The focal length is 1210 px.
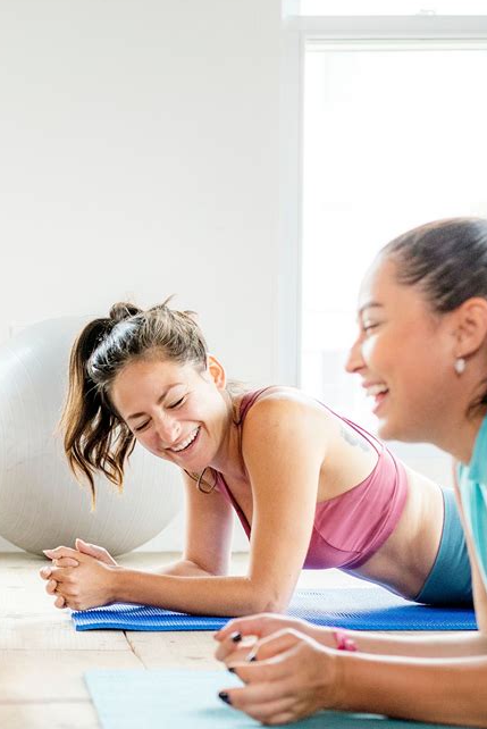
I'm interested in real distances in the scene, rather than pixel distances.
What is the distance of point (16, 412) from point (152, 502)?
0.46 metres

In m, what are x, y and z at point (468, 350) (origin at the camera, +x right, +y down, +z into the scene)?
(0.28, -0.02, 1.49)

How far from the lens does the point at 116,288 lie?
4055mm

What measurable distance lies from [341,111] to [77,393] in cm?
230

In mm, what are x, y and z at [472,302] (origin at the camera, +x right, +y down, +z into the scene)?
(282, -76, 1488)

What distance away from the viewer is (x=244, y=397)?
2423 millimetres

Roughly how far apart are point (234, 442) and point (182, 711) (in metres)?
0.83

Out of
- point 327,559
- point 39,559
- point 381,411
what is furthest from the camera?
point 39,559

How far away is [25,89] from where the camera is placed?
13.3ft

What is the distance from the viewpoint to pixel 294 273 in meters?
4.30

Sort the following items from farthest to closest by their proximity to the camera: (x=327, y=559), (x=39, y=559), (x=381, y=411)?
(x=39, y=559) > (x=327, y=559) > (x=381, y=411)

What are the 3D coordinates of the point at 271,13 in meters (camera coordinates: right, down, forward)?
(0.10, -1.20, 4.11)

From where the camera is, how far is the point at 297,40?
14.1ft

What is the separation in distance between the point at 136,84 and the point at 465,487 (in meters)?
2.80

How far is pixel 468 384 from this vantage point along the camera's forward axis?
4.95 feet

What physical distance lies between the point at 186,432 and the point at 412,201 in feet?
7.90

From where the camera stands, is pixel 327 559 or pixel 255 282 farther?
pixel 255 282

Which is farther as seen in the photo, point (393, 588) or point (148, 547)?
point (148, 547)

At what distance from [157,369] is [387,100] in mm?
2459

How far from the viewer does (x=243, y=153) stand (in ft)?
13.5

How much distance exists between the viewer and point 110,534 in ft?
11.3

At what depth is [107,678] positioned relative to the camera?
1.85 metres
